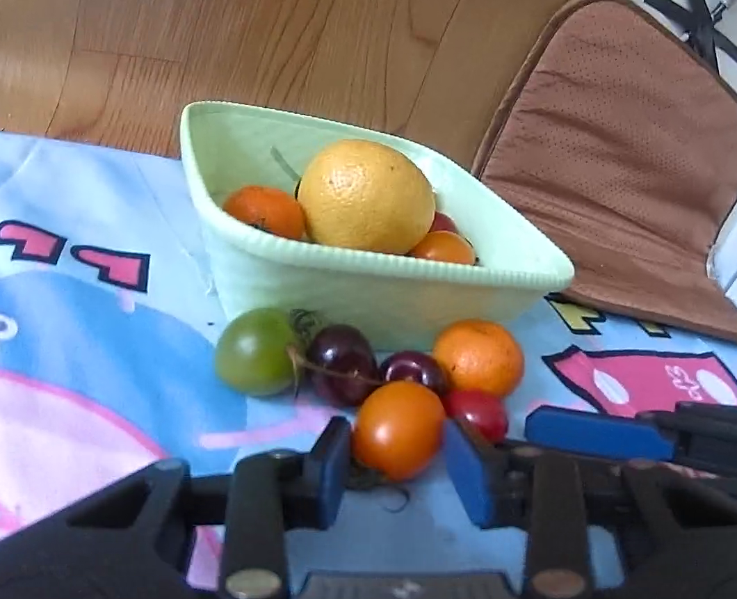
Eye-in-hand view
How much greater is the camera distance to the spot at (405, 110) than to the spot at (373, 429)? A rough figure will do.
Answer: 24 cm
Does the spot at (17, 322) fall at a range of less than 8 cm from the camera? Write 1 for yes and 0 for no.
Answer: 0
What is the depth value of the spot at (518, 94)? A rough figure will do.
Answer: 39 cm
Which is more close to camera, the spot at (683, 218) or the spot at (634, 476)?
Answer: The spot at (634, 476)
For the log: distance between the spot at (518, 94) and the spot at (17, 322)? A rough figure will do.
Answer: 39 cm
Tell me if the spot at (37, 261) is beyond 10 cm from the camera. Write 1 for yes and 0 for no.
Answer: 1
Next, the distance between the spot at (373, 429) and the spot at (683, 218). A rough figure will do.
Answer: 52 cm
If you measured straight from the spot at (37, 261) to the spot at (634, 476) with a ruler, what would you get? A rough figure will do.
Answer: 22 cm
